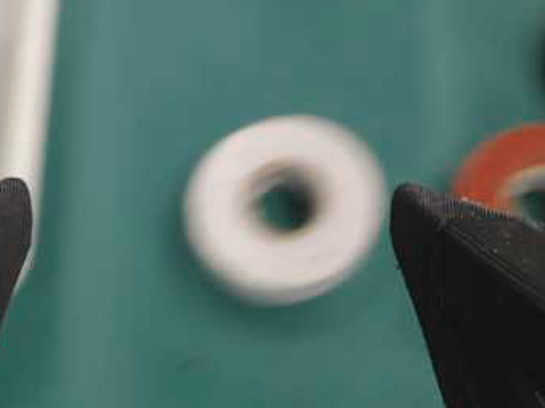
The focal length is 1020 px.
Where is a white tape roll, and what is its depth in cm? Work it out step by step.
Location: (272, 264)
Opposite edges: (221, 142), (352, 272)
Size in pixels = √((352 − 221)² + (272 − 142)²) = 185 px
Physical size ≈ 7.9 cm
Distance = focal length × physical size ÷ size in pixels = 1020 × 7.9 ÷ 185 = 43.6 cm
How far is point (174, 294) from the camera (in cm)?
43.5
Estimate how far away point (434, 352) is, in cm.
14.6
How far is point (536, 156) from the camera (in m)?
0.439
